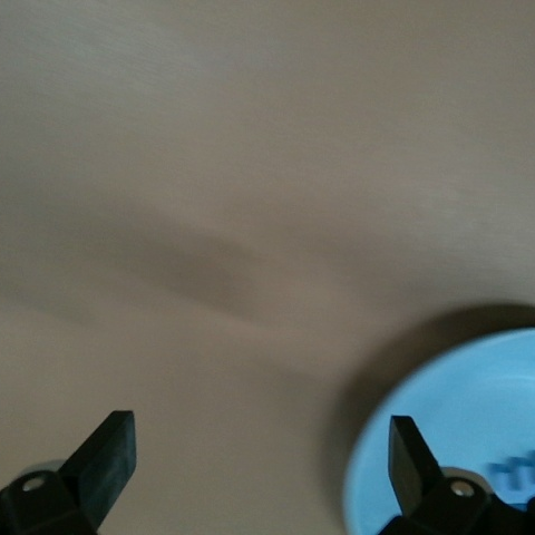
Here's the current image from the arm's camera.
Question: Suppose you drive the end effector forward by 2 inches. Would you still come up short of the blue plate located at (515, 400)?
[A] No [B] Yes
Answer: B

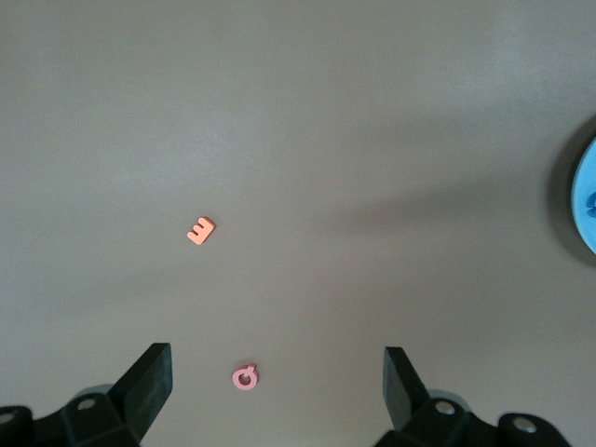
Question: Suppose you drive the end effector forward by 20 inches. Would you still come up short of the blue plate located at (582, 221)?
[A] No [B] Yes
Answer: A

